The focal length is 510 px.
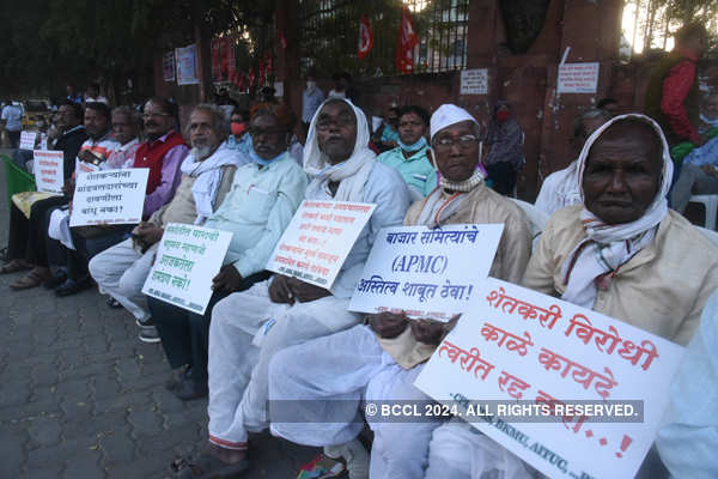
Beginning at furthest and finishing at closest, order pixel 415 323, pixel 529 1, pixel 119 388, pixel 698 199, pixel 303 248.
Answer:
pixel 529 1
pixel 698 199
pixel 119 388
pixel 303 248
pixel 415 323

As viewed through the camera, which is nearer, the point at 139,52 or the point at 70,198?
the point at 70,198

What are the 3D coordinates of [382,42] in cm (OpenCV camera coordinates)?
(44, -369, 952)

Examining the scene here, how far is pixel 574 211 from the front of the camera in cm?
221

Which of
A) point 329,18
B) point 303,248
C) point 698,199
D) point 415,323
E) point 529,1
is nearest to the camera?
point 415,323

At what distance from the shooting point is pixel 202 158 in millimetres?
4152

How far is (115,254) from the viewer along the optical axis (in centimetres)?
430

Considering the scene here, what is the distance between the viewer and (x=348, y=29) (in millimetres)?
10320

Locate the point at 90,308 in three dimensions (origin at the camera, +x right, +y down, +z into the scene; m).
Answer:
(-2.72, 0.70, 5.13)

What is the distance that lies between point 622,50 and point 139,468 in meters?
6.73

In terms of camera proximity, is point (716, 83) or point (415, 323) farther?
point (716, 83)

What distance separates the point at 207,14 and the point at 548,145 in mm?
7276

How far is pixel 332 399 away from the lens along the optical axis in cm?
241

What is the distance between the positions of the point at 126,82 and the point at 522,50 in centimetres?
1997

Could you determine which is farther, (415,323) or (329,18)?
(329,18)

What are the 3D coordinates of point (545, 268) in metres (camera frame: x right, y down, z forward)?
(0.81, 0.13, 2.20)

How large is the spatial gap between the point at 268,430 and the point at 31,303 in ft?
11.8

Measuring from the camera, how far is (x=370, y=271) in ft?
8.91

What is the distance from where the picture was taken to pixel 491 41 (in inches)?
292

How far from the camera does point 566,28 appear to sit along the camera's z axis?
6.59m

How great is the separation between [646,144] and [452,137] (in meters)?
0.93

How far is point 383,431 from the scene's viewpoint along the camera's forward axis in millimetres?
2076

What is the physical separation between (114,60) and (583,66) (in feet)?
45.6
